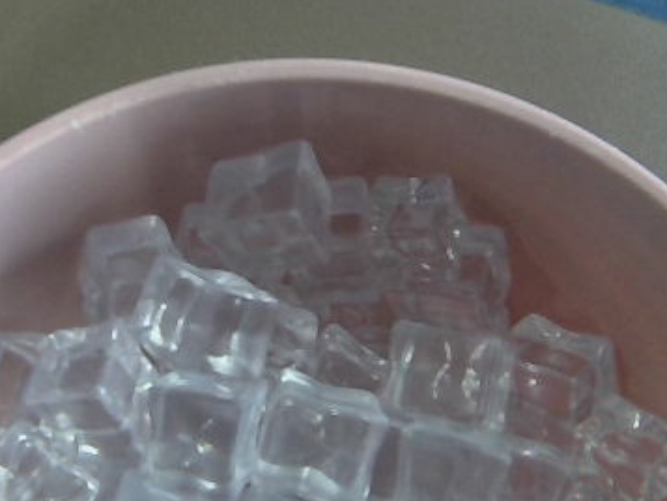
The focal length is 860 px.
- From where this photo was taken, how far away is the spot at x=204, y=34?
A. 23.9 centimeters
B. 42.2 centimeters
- A. 23.9 centimeters
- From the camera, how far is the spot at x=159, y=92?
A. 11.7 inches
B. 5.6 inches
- B. 5.6 inches
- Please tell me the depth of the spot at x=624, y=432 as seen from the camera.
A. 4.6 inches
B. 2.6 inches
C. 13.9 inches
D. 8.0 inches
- D. 8.0 inches
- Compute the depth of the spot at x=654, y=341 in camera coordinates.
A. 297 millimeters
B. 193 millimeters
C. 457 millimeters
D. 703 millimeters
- B. 193 millimeters
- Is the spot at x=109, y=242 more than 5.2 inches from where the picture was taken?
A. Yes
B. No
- A. Yes
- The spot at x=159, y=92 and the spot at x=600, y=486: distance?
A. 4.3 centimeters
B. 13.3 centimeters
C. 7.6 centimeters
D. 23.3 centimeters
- B. 13.3 centimeters
